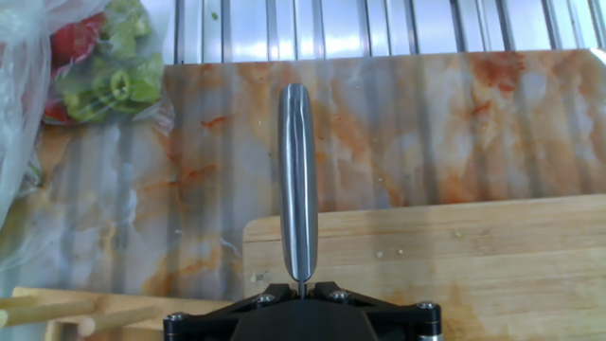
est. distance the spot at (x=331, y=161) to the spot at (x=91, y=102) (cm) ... 19.2
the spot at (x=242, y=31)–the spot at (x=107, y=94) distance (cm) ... 12.4
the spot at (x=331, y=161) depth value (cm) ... 34.3
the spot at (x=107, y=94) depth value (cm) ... 33.1
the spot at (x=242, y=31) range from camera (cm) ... 37.3
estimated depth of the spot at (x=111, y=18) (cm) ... 34.2
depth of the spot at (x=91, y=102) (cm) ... 33.1
